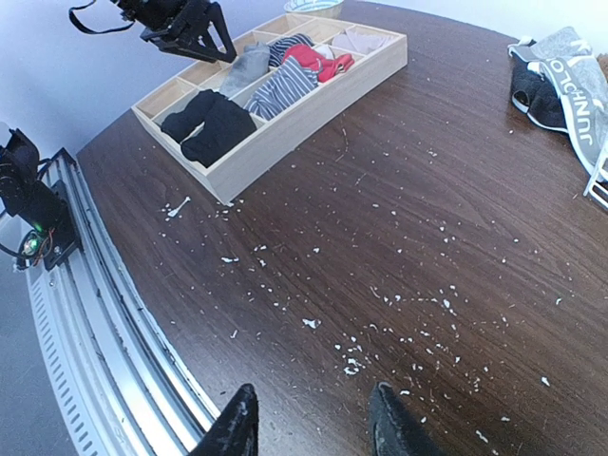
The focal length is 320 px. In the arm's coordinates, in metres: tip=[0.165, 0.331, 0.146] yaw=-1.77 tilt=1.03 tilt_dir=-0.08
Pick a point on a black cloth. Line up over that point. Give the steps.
Black cloth: at (229, 123)
Spot straight below the gripper: (351, 411)
Gap right in the image ≈ -0.102 m
Gap up in the image ≈ 0.272 m
Image right, in the arm's axes = (cos(yaw), sin(yaw)) = (cos(-1.77), sin(-1.77)) = (-0.198, -0.980)
Image up, in the arm's axes = (-sin(yaw), cos(yaw)) = (0.980, -0.198)
Move = gap right × image right + gap up × image up = -0.102 × (-0.198, -0.980) + 0.272 × (0.980, -0.198) = (0.287, 0.046) m
New position = tip + move = (0.165, 0.331) + (0.287, 0.046) = (0.452, 0.377) m
Distance to move = √(0.287² + 0.046²) = 0.291 m
Lined up before moving (within 0.02 m)? 0.291 ≥ 0.02, so no
